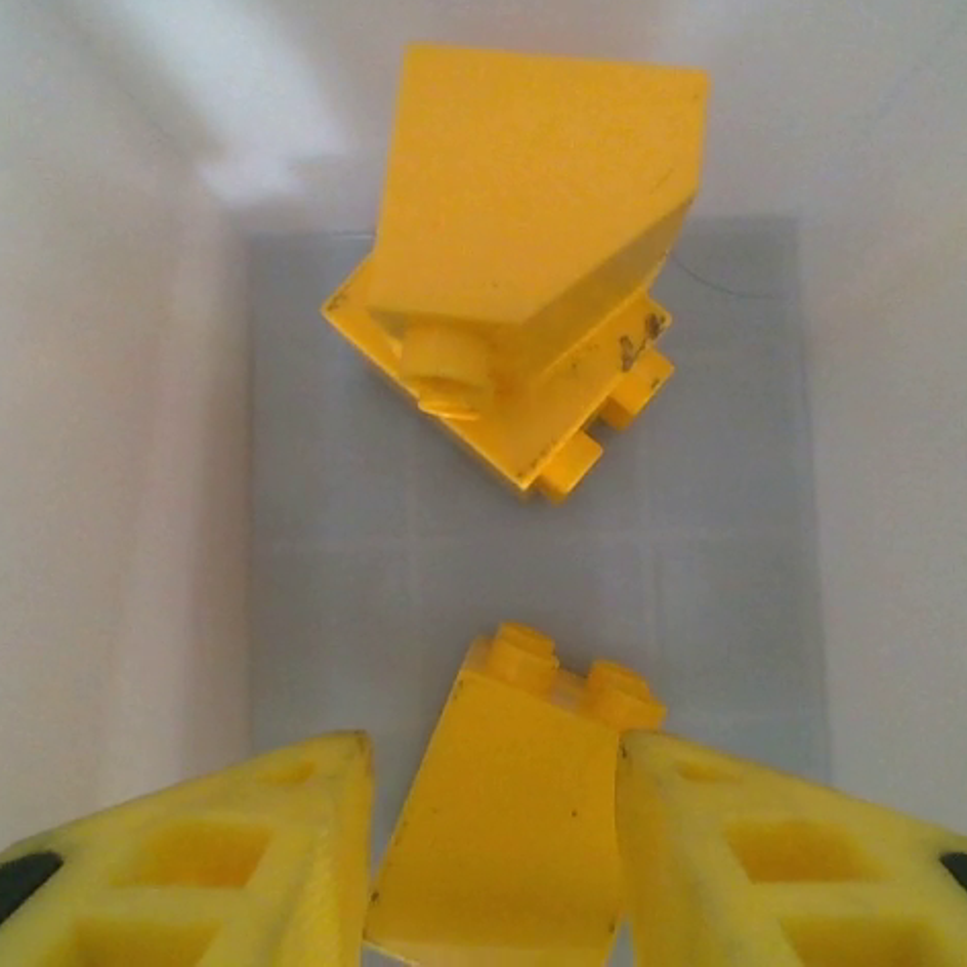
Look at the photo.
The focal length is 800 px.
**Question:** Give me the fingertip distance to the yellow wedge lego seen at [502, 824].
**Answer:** The fingertips are 15 millimeters from the yellow wedge lego seen at [502, 824].

